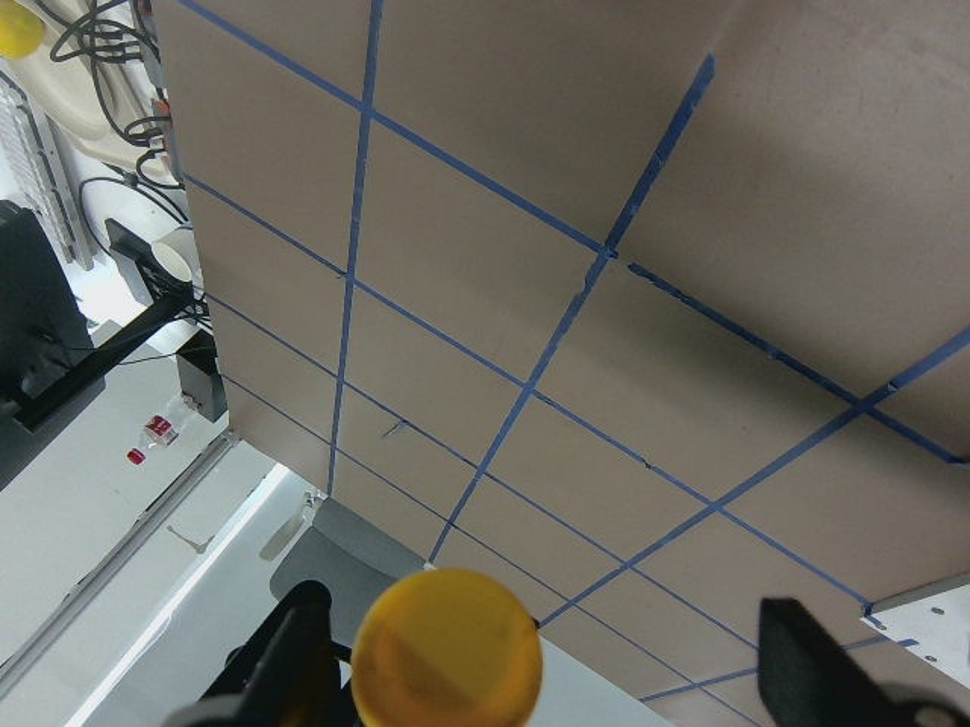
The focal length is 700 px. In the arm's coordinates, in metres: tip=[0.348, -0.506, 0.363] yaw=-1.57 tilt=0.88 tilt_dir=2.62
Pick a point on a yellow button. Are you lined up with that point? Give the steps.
Yellow button: pixel (446, 650)
Going straight down, the gripper lands at: (866, 18)
Error right in the picture ≈ -0.011 m
Error up in the picture ≈ 0.015 m (measured in the arm's xy plane; from this camera angle, the point appears below the landing spot)
Picture right, in the arm's axes = (cos(yaw), sin(yaw)) = (cos(-1.57), sin(-1.57)) = (0.001, -1.000)
Picture up, in the arm's axes = (-sin(yaw), cos(yaw)) = (1.000, 0.001)
Move = error right × picture right + error up × picture up = -0.011 × (0.001, -1.000) + 0.015 × (1.000, 0.001) = (0.015, 0.011) m
New position = tip + move = (0.348, -0.506) + (0.015, 0.011) = (0.363, -0.495) m
Length of the move = √(0.015² + 0.011²) = 0.019 m
Lined up (within 0.02 m)? 0.019 < 0.02, so yes
